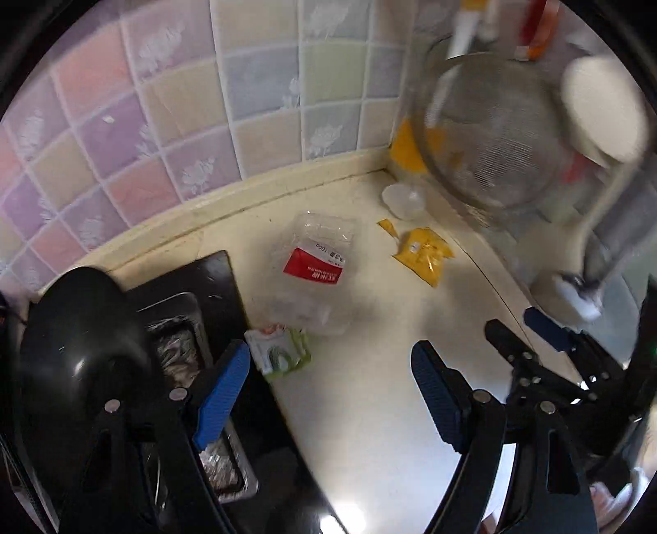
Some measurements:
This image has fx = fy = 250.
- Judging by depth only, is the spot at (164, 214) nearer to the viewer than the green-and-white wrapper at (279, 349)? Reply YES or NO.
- NO.
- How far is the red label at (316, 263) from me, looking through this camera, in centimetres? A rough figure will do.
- 28 cm.
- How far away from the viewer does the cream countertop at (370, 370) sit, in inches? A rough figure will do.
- 10 in.
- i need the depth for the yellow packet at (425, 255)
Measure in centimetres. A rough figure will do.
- 30 cm.
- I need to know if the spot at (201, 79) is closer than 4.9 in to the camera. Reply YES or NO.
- NO.
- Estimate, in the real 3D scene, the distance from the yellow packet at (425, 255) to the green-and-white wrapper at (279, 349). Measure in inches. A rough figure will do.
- 8 in.
